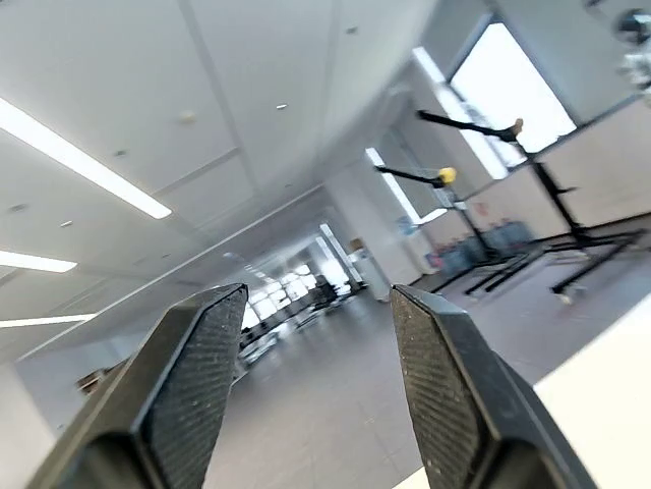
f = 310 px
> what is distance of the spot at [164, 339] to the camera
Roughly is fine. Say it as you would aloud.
Sixty-four millimetres.
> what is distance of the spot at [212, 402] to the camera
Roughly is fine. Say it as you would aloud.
Seventy-five millimetres.
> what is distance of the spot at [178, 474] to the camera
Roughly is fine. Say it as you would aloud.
Sixty-one millimetres.
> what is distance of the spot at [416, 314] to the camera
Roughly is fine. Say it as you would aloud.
Seventy-nine millimetres.
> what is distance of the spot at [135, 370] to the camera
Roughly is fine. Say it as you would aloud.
Fifty-seven millimetres.
